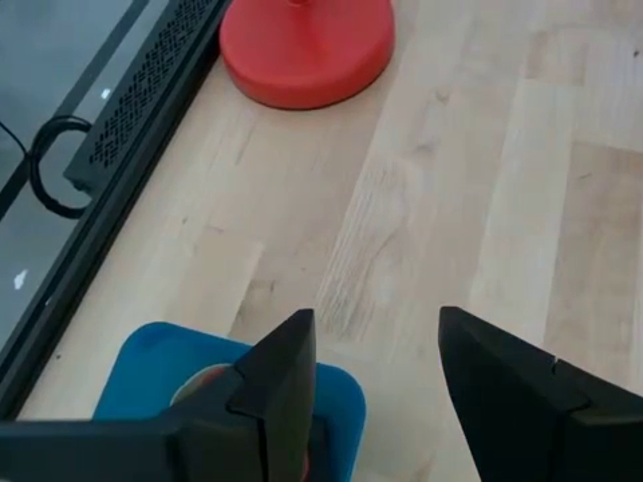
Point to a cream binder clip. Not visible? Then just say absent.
absent
Before grasping the bin @ (144, 382), what lateral and vertical alignment move is needed? No need to be exact. Not visible? Then just say absent.
111 mm to the left, 89 mm down
